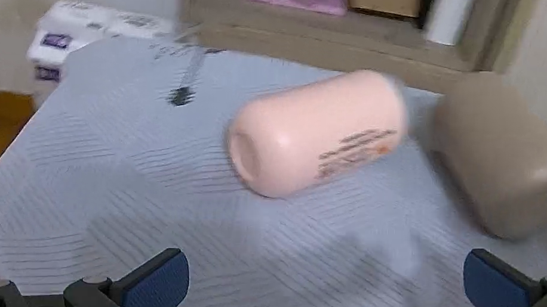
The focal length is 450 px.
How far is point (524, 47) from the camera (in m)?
0.616
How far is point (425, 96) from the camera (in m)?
0.410
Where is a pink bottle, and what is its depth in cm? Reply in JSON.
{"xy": [292, 140], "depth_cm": 24.3}
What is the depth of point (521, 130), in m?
0.270
